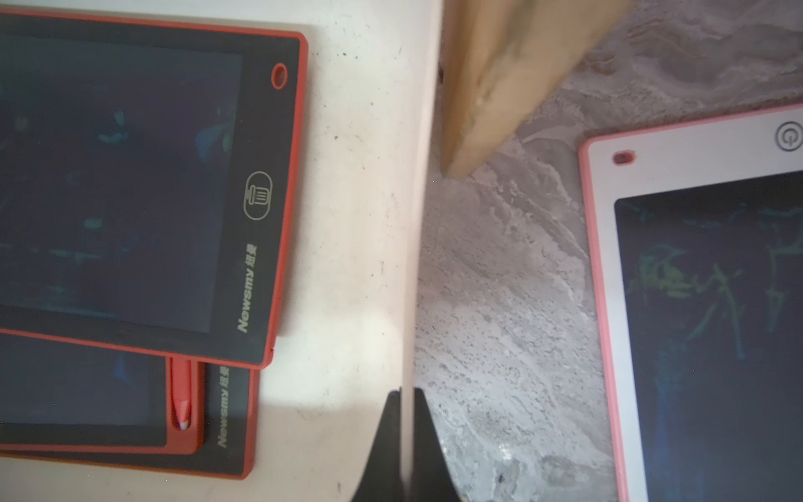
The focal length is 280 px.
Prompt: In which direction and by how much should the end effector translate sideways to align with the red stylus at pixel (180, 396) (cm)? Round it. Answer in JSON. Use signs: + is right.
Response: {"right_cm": -10}

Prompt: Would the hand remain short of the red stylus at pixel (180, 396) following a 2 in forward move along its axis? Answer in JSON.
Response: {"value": false}

